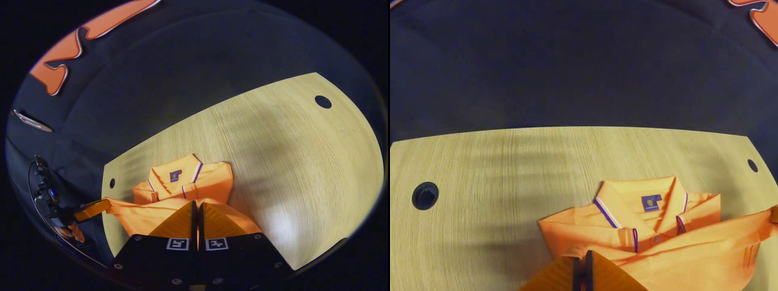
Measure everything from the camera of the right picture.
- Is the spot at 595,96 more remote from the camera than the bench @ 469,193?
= Yes
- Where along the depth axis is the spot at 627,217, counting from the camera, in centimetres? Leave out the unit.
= 28.9
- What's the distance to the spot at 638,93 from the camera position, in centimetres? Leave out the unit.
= 35.5
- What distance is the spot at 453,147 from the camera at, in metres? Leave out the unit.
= 0.345
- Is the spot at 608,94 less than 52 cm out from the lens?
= Yes
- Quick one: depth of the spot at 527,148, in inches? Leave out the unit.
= 14.6
